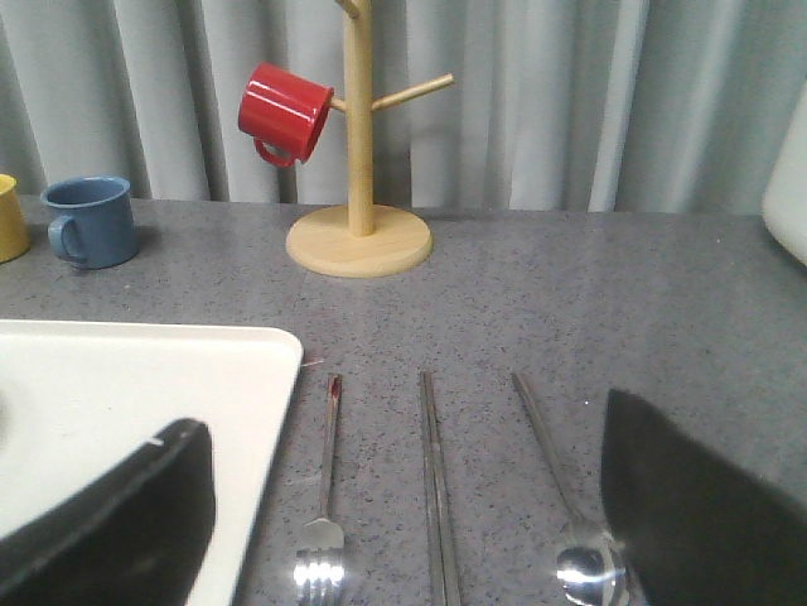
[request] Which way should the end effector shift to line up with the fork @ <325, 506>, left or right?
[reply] left
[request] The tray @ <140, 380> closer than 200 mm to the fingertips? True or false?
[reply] false
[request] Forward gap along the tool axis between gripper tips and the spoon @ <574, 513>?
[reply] approximately 188 mm
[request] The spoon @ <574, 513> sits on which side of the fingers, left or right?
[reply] right
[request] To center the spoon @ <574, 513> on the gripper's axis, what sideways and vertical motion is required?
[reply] 94 mm to the right, 171 mm down
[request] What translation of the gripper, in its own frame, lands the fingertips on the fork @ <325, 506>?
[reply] 46 mm to the left, 169 mm down, 189 mm forward
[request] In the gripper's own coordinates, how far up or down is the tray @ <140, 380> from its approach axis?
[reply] 146 mm down
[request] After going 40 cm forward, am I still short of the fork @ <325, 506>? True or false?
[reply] false
